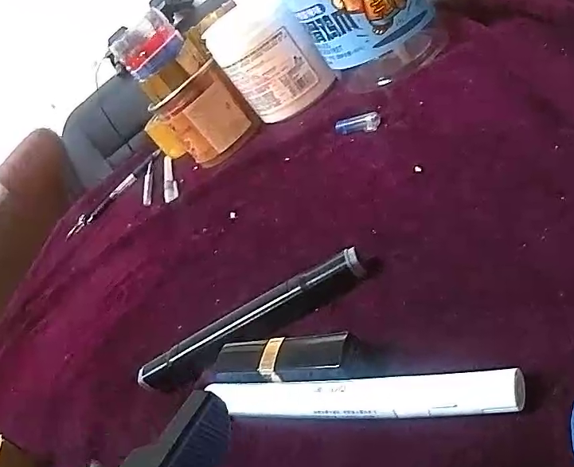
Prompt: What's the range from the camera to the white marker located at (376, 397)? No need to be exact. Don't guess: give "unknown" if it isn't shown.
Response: 157 millimeters

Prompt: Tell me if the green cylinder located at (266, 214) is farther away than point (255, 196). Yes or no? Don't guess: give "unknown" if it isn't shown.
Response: unknown

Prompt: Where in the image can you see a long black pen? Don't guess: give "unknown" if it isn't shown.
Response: (257, 317)

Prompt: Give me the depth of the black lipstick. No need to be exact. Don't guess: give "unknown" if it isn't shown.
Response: 195 millimeters

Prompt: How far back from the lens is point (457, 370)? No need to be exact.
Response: 159 millimeters

